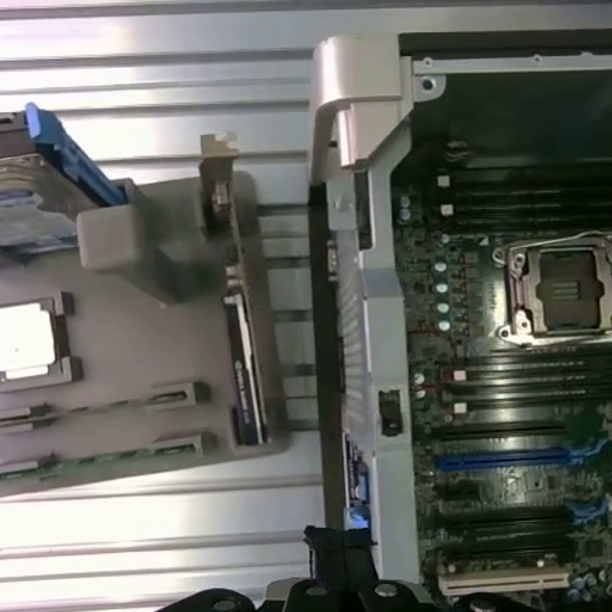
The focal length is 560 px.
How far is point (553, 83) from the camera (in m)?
0.262
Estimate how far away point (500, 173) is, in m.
0.396
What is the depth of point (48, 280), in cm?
39.5
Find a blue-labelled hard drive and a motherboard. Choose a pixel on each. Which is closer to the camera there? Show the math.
Blue-labelled hard drive: at (9, 181), depth ≈ 27.1 cm
Motherboard: at (583, 301), depth ≈ 39.2 cm
Depths: 27.1 < 39.2
Closer to the camera: blue-labelled hard drive
